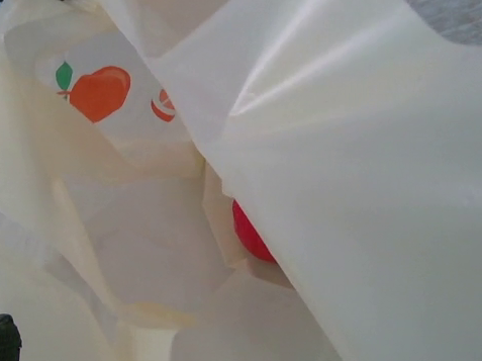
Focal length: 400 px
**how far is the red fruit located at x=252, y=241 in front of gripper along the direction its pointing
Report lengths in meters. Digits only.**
0.195

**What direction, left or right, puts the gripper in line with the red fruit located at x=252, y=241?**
right

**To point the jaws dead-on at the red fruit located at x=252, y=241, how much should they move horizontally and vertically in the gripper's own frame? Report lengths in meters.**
0.034 right; 0.101 down

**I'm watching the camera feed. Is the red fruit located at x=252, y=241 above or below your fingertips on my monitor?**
above

